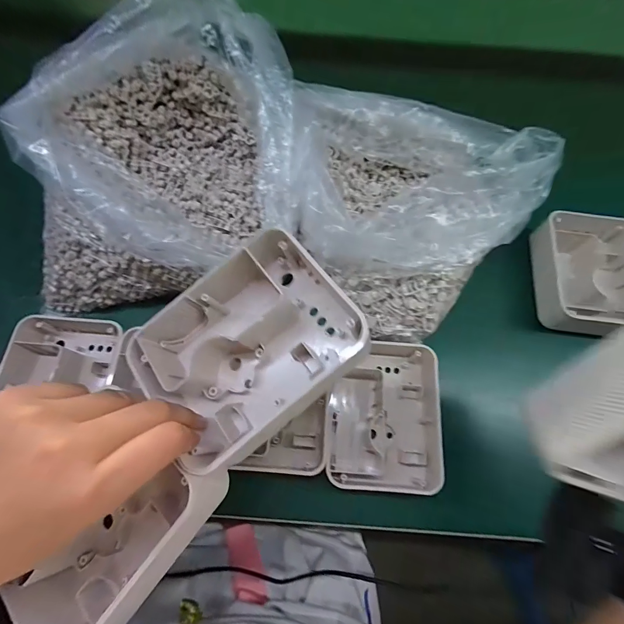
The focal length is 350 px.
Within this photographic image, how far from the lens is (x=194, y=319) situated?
23.8 centimetres

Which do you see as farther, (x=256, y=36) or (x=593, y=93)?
(x=593, y=93)

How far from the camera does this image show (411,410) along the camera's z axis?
0.338 metres

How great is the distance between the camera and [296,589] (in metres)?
0.359

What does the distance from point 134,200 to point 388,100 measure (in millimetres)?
269

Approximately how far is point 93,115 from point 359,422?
0.381 metres

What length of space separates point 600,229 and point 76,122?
0.558 meters

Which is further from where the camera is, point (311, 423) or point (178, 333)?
point (311, 423)

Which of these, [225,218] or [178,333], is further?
[225,218]

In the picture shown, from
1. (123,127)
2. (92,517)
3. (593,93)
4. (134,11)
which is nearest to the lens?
(92,517)

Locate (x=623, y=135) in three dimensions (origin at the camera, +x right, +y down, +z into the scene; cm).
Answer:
(84.1, -47.7, 93.3)

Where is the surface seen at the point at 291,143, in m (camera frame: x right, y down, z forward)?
(-0.018, -0.153, 0.314)

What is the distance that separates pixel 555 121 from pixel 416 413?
1.165 meters

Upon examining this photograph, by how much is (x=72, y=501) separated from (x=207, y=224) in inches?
9.84

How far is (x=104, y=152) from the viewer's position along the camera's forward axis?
328 mm

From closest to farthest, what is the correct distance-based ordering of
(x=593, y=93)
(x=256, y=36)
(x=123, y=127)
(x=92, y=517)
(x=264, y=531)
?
(x=92, y=517) < (x=256, y=36) < (x=123, y=127) < (x=264, y=531) < (x=593, y=93)

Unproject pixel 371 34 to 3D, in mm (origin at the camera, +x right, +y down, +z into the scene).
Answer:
(135, -634, 789)

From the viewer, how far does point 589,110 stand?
976mm

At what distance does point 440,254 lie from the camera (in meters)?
0.322

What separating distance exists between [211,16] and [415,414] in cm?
39.7

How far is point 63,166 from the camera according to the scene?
0.908ft

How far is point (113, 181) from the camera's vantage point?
31.9cm

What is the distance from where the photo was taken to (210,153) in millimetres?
378
